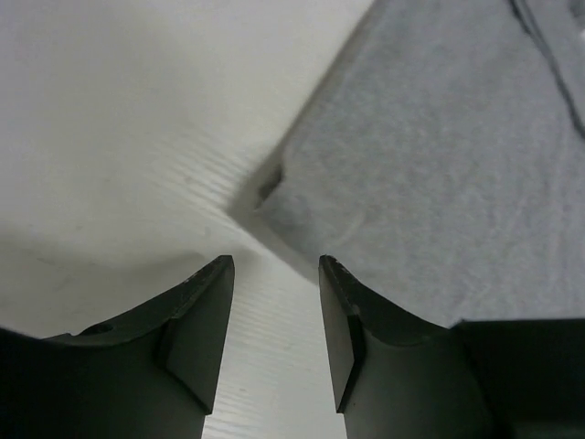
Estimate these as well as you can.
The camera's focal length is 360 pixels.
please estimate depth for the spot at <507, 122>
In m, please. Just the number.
0.279
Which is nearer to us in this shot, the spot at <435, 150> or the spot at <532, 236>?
spot at <435, 150>
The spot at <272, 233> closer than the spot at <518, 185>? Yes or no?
yes
